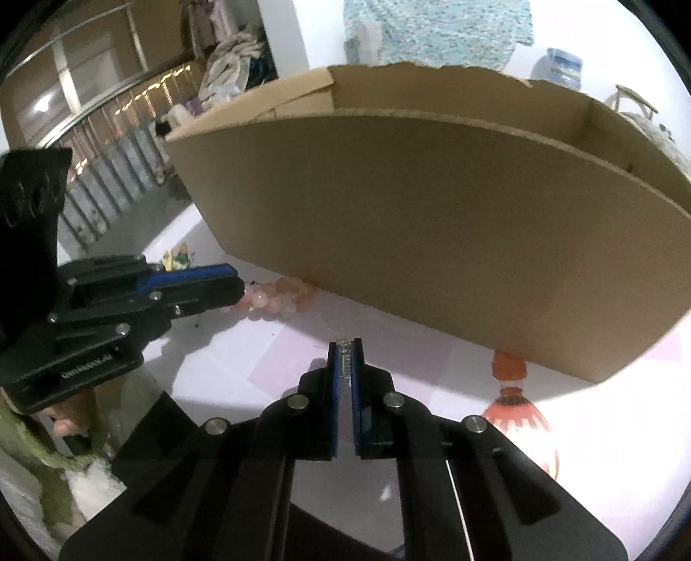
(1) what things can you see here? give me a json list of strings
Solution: ["cardboard box", "pink beads", "black gripper jaws", "table with a printed surface", "railing", "pile of clothes", "light blue patterned cloth", "clear plastic bottle"]
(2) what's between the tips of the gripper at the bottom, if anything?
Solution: a small shiny silvery thing
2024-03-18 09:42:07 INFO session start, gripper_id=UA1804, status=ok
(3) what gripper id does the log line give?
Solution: UA1804
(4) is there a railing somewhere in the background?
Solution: yes, there's a railing at the upper left.
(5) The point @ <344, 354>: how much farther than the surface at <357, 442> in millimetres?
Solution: 42 mm
